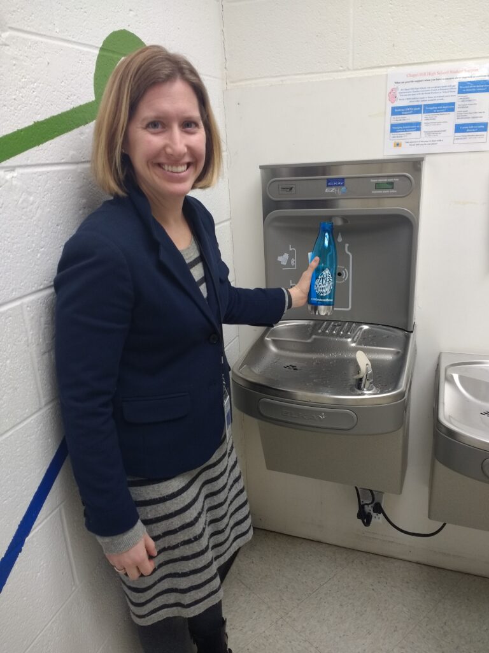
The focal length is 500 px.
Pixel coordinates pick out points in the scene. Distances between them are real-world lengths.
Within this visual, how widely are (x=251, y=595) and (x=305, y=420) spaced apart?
2.62 feet

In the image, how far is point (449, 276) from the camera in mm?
1403

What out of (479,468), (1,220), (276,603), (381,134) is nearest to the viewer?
(1,220)

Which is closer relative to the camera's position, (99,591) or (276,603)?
(99,591)

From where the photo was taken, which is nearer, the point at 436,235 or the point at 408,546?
the point at 436,235

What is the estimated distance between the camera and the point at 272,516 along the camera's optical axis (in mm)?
1904

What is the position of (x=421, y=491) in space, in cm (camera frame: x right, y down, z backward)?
(58, 55, -164)

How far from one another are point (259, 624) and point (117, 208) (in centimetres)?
133

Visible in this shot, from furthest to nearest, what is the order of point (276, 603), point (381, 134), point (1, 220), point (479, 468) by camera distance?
point (276, 603) → point (381, 134) → point (479, 468) → point (1, 220)

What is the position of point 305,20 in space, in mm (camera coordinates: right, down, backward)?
(164, -827, -1341)

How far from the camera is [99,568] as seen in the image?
111 cm

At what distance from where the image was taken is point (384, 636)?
148cm

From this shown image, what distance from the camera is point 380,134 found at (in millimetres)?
1353

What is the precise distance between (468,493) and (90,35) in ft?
4.68

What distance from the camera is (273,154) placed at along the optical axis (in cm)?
147

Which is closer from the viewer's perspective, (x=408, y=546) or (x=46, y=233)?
(x=46, y=233)

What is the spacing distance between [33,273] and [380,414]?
799 millimetres

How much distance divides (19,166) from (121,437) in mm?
503

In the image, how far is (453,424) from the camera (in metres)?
1.16

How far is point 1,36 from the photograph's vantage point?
77 centimetres

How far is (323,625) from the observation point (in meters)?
1.52

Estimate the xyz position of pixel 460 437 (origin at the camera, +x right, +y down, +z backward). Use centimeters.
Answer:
(48, 25, -111)

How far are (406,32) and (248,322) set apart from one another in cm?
84
